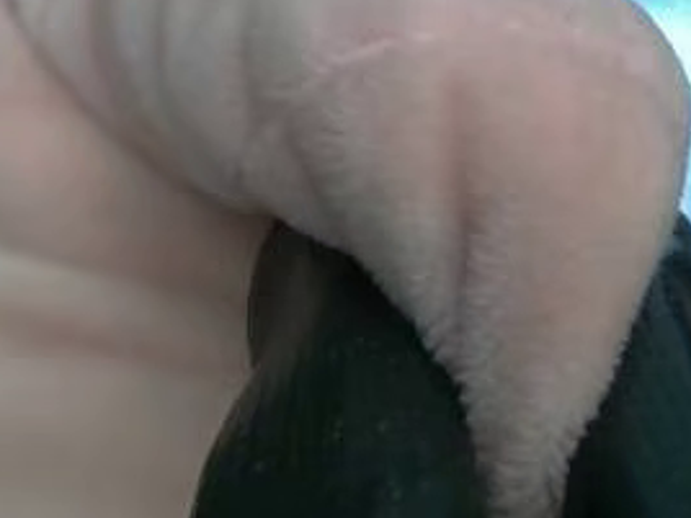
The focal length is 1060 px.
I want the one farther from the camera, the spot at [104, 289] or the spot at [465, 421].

The spot at [104, 289], I'd say.

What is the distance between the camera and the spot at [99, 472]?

It's about 0.107 metres away.

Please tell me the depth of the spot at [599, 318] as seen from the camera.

Around 0.061 metres.

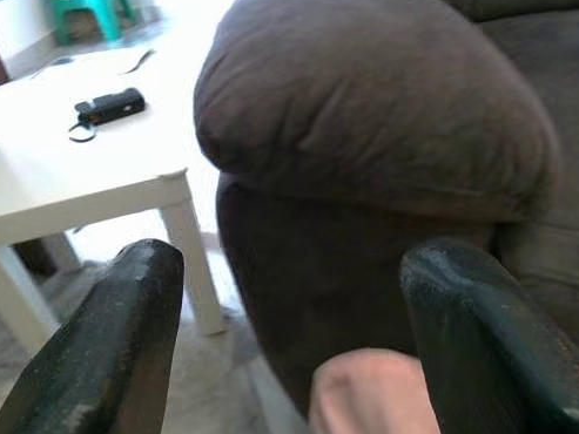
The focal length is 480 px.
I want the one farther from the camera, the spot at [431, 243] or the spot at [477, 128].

The spot at [477, 128], I'd say.

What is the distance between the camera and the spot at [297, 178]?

It's about 0.307 metres away.

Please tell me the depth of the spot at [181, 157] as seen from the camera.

Around 0.668 metres.

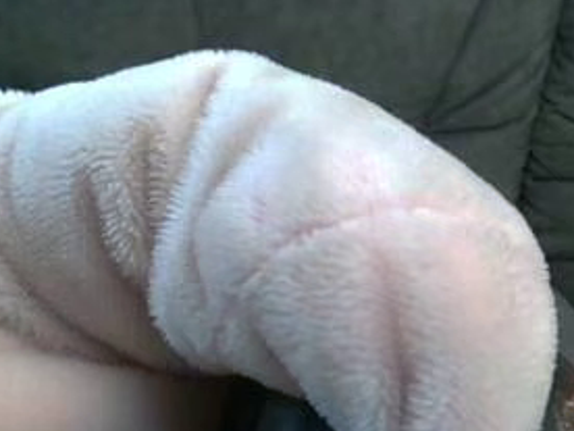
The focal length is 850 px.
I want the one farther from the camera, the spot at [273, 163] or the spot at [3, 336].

The spot at [3, 336], I'd say.

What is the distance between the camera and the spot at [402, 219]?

It's about 0.065 metres away.

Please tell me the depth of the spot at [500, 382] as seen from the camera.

Around 0.060 metres.

